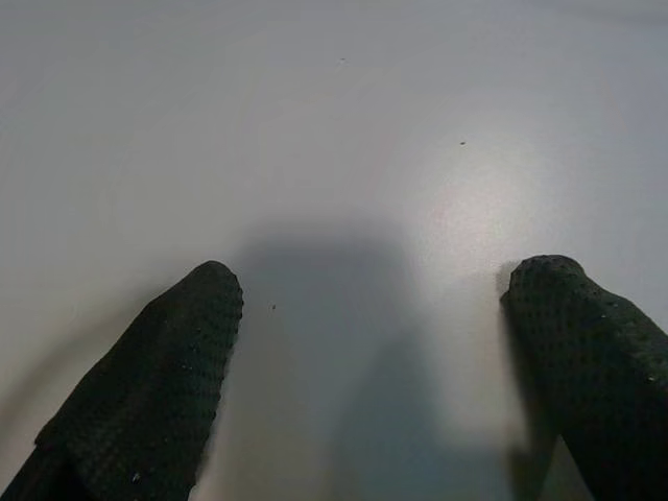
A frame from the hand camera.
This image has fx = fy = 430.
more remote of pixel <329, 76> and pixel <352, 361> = Pixel <329, 76>
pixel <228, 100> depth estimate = 0.123 metres
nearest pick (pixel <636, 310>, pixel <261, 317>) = Pixel <636, 310>
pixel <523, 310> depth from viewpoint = 0.086 metres
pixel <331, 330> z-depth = 0.097 metres
